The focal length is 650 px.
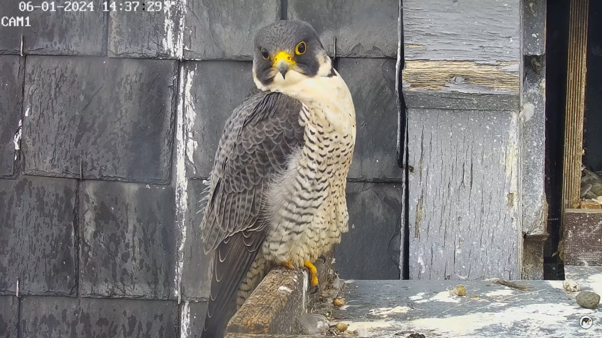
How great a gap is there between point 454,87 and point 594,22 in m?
1.30

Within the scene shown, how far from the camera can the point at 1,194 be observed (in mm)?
3295

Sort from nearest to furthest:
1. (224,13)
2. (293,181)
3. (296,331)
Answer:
1. (296,331)
2. (293,181)
3. (224,13)

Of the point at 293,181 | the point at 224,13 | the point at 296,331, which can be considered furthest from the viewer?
the point at 224,13

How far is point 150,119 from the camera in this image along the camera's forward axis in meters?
3.20

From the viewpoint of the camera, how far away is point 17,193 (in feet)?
10.8

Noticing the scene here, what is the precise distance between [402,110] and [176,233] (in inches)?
50.3

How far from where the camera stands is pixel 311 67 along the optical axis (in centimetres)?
251

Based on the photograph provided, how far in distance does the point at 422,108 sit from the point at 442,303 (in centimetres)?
86

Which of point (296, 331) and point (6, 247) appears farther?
point (6, 247)

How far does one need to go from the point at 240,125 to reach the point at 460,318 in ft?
3.45

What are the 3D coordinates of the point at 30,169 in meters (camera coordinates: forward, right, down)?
(3.27, -1.36, 0.00)

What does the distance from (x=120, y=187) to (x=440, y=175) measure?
1.58 metres

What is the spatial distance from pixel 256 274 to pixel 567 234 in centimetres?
137

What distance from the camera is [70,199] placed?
327cm

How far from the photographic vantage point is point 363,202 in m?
3.20

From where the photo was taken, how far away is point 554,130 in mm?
3254

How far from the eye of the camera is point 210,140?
3201 millimetres

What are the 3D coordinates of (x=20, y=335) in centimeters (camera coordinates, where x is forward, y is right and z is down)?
(341, -147, 87)

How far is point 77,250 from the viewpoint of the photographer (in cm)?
330

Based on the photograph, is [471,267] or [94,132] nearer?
[471,267]

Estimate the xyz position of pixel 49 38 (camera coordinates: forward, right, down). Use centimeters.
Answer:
(320, -124, -64)

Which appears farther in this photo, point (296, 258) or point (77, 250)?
point (77, 250)
